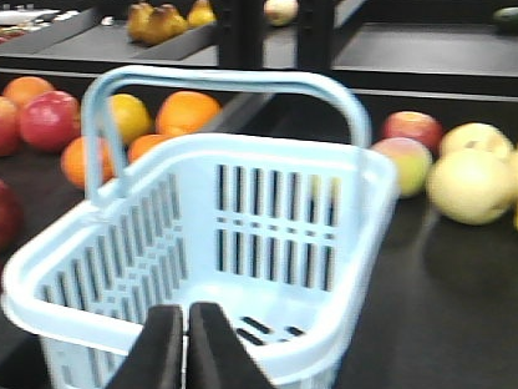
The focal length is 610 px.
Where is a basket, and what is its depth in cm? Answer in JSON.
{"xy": [264, 227], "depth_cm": 55.2}
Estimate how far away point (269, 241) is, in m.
0.559
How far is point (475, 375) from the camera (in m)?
0.477
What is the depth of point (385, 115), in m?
0.913
